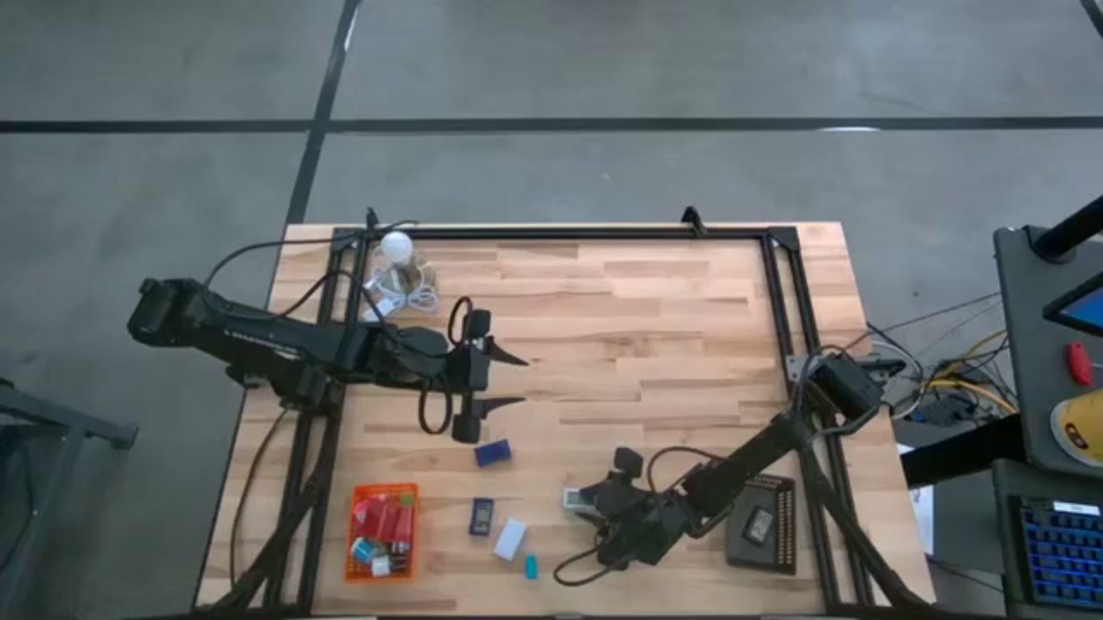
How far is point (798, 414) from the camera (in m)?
0.672
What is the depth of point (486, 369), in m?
0.718
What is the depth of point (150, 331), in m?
0.683
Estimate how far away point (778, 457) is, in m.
0.690
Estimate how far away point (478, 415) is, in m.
0.761
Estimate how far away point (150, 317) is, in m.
0.686
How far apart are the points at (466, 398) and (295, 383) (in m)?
0.314
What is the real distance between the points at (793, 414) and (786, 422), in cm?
1.4
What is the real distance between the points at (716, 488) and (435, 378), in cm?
41.8
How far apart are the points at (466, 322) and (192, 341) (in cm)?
36.3
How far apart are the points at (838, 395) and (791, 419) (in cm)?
6.3
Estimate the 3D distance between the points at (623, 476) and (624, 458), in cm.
2.9
